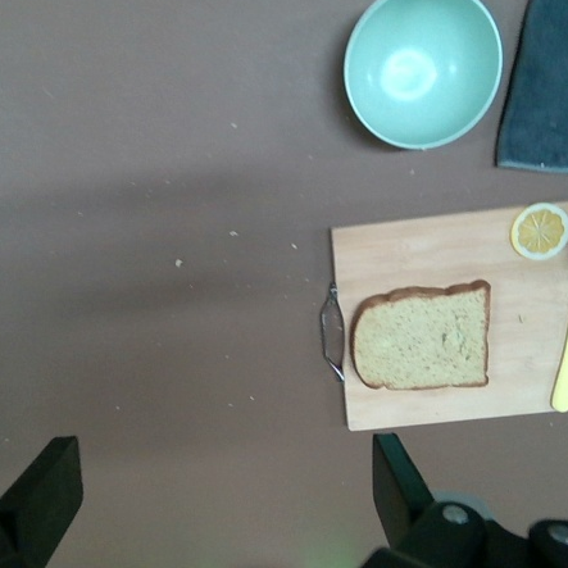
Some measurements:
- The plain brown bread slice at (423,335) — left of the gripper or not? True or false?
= False.
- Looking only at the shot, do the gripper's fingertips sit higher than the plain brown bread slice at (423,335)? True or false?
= False.
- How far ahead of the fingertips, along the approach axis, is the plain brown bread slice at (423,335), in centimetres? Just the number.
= 35.9
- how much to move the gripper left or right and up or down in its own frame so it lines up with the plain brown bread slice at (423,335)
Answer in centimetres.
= 18.8 to the right and 6.0 down
